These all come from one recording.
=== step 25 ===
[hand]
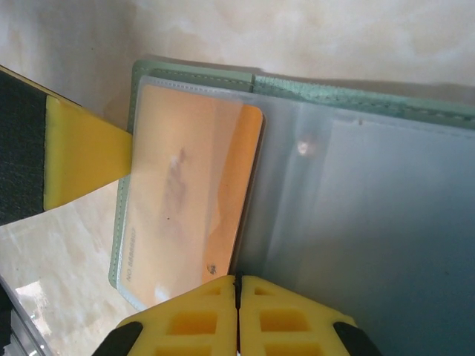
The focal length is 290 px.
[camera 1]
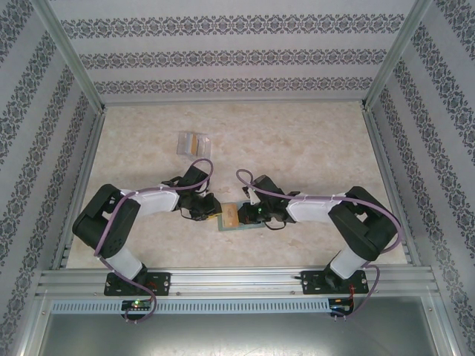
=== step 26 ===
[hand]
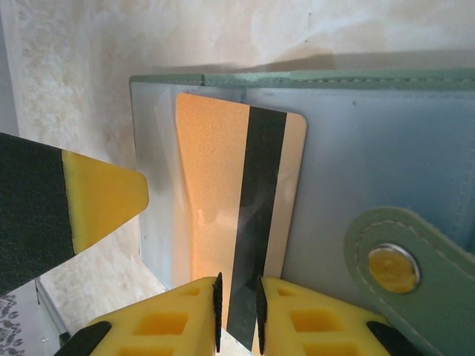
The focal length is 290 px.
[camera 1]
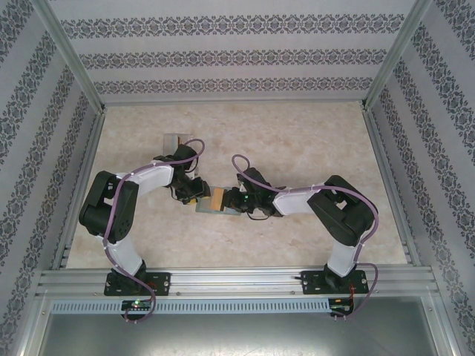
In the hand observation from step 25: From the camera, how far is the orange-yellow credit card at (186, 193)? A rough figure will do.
Somewhere near 10 centimeters.
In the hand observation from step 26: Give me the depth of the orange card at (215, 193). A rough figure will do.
Approximately 10 centimeters.
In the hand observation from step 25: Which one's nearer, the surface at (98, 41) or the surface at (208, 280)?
The surface at (208, 280) is closest.
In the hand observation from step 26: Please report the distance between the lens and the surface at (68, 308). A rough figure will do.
37 centimeters from the camera.
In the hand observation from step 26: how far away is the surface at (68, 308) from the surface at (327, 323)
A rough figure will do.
41 centimeters or so.
